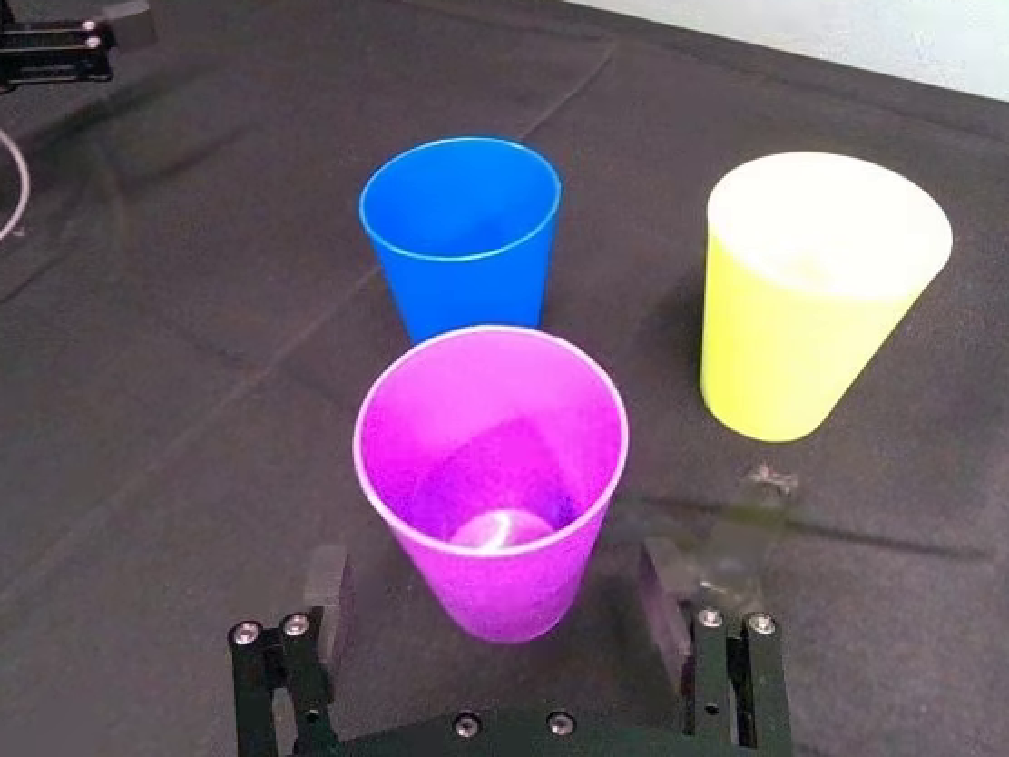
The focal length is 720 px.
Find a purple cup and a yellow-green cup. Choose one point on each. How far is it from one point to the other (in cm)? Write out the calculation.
Purple cup: at (492, 431), depth ≈ 21.2 cm
Yellow-green cup: at (828, 244), depth ≈ 23.1 cm
Difference across the image ≈ 12.5 cm
Depth difference = 23.1 - 21.2 = 1.9 cm
Straight-line distance = sqrt(difference across the image^2 + depth difference^2) = sqrt(12.5^2 + 1.9^2) = 12.6 cm
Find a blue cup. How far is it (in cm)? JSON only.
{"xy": [456, 213], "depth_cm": 26.9}
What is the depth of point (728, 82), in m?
0.40
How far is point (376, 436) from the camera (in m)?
0.18
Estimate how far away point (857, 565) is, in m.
0.22
